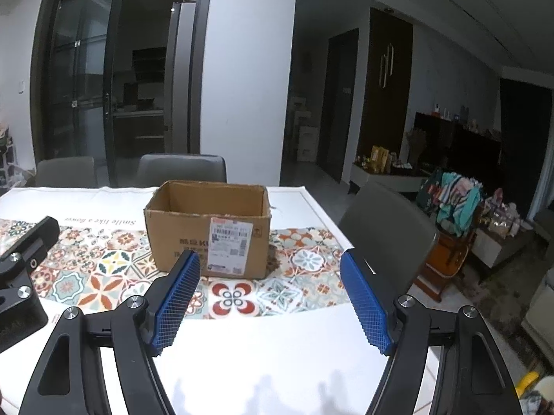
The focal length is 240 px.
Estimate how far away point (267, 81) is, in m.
1.518
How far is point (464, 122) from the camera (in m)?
2.696
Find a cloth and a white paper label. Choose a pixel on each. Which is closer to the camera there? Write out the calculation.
Cloth: pixel (460, 194), depth ~ 107.0 cm
White paper label: pixel (229, 237), depth ~ 41.8 cm
Depths: 41.8 < 107.0
Closer: white paper label
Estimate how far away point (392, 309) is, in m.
0.068
